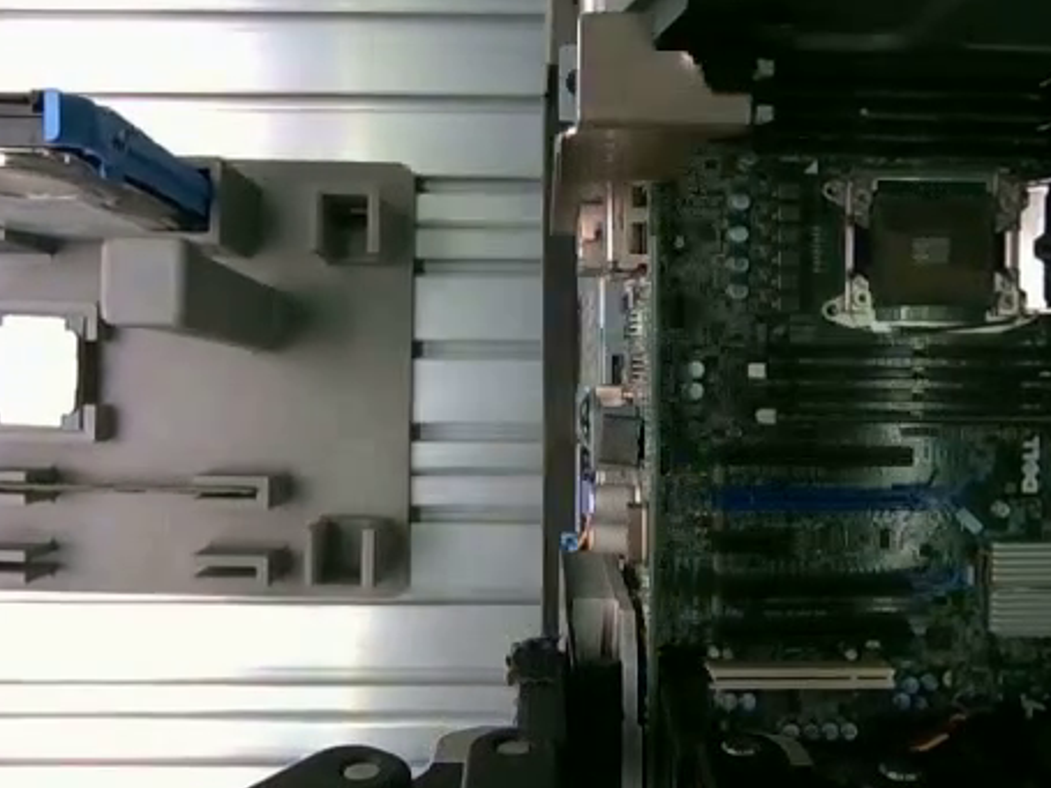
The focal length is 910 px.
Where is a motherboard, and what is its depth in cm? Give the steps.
Location: (936, 380)
Edges: (931, 166), (935, 713)
Size in the image = √((935 - 931)² + (713 - 166)²) = 547 px
Actual size ≈ 25.7 cm
Distance = focal length × actual size / size in the image = 910 × 25.7 / 547 = 42.8 cm
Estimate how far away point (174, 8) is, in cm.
43.7
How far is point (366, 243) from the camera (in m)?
0.42
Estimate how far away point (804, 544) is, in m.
0.42
